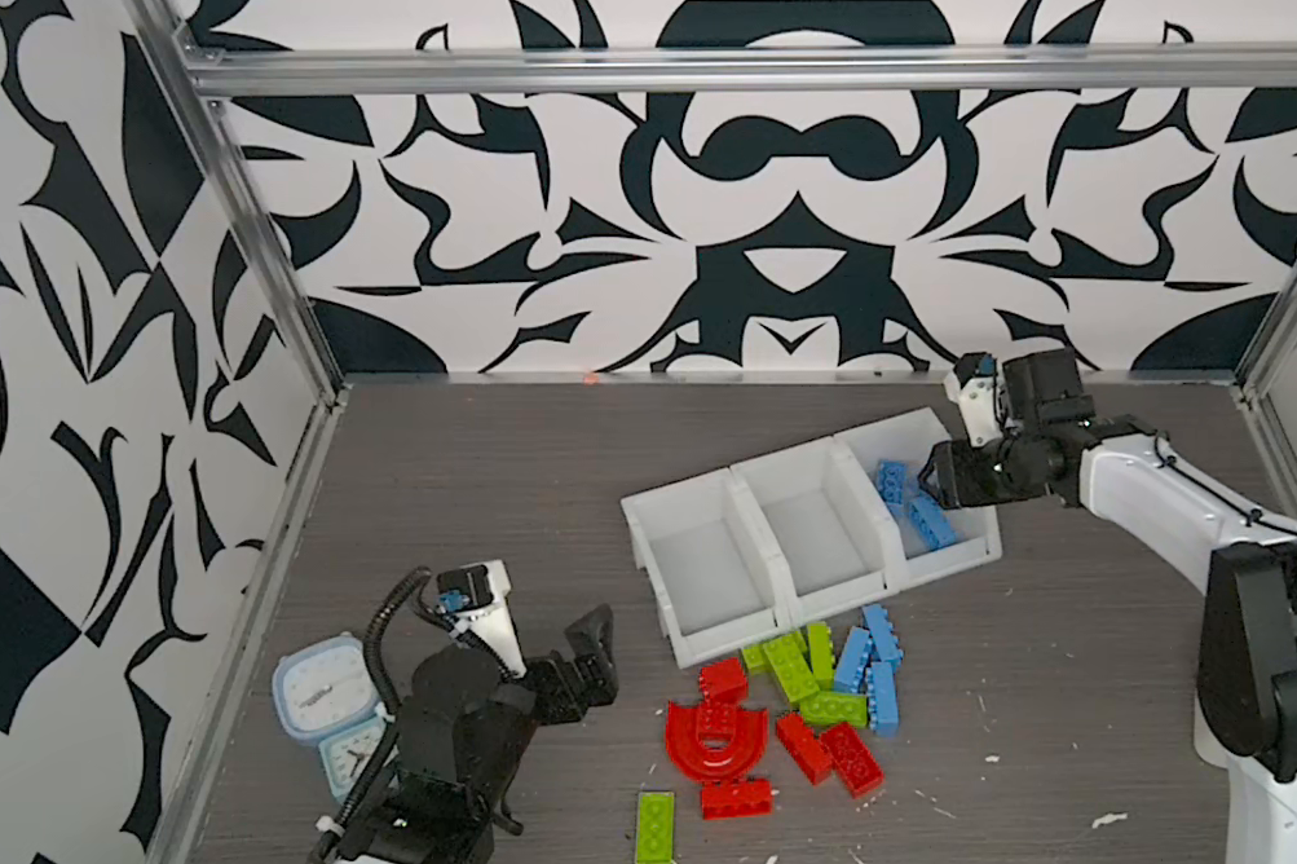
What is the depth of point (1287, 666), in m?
0.565
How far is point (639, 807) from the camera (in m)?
0.888
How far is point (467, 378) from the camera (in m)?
1.284
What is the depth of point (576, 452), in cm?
121.5
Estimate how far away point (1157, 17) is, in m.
0.946
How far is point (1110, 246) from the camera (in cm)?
115.7
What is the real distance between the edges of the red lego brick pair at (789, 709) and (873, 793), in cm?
10.8
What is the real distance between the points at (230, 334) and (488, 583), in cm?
54.5
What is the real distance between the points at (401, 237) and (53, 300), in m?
0.389
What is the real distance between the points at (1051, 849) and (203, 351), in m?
0.962
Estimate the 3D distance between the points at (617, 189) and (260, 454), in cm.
51.9
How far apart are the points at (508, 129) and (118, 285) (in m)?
0.396
